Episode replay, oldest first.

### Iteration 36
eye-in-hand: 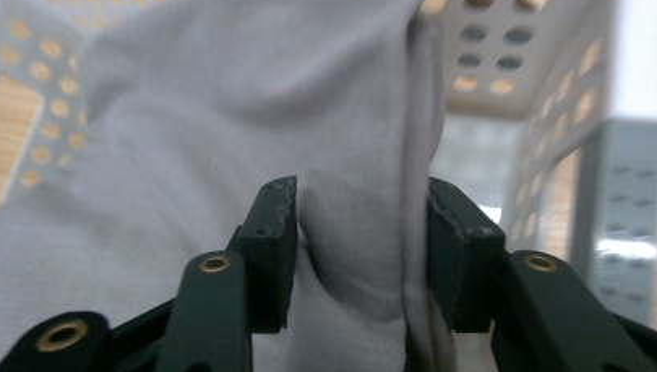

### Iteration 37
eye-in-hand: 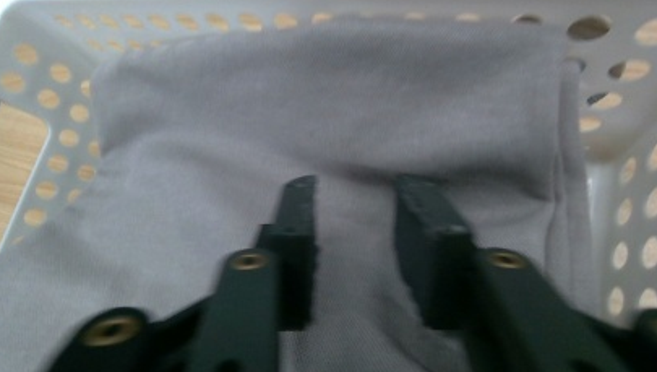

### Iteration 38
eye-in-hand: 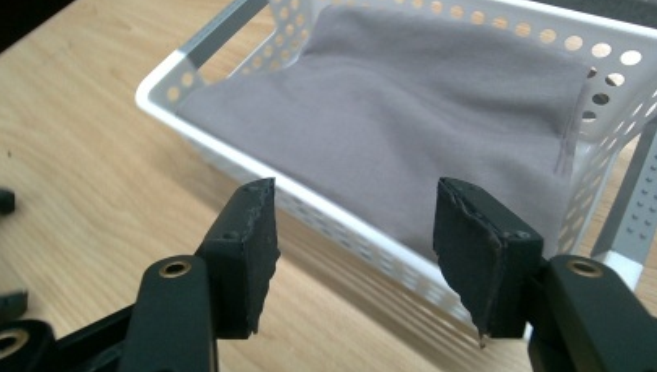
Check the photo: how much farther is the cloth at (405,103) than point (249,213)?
Approximately 138 mm
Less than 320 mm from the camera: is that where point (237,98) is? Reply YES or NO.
YES
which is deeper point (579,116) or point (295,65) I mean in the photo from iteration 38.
Point (295,65)
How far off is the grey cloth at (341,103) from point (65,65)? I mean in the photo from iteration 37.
Approximately 152 mm
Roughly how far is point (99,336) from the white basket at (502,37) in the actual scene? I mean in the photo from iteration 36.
Approximately 135 mm
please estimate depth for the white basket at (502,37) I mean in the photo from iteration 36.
Approximately 117 mm
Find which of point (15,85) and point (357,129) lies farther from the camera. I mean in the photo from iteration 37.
Point (15,85)
